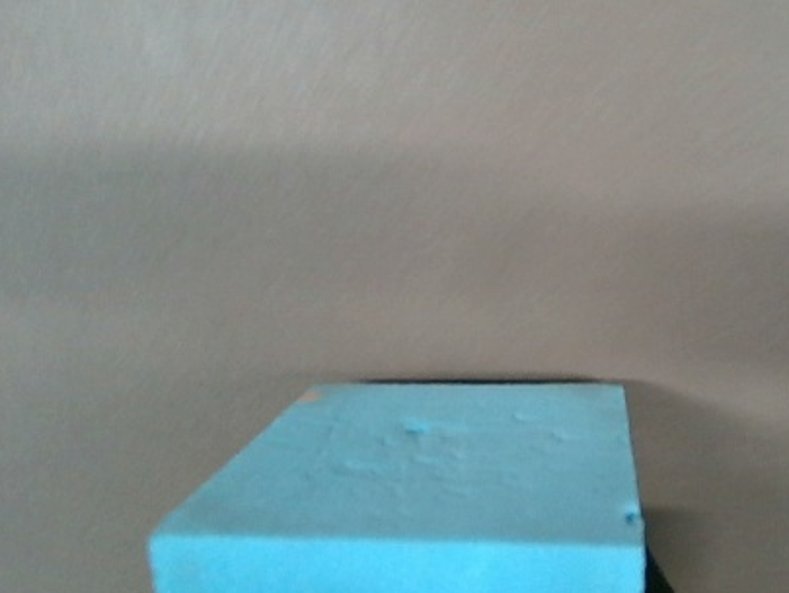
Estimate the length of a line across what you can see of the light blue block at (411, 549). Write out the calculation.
Real size ~ 6.1 cm
Edges: (150, 549), (643, 549)
Size in the image = 643 - 150 = 493 px
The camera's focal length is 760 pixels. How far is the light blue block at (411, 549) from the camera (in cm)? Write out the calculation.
Depth = focal length * real size / size in the image = 760 * 6.1 / 493 = 9.4 cm
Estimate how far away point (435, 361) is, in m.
0.16
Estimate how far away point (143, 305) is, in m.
0.17
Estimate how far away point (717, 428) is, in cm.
15.4
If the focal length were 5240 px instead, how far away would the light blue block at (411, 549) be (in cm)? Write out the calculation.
Depth = focal length * real size / size in the image = 5240 * 6.1 / 493 = 64.8 cm
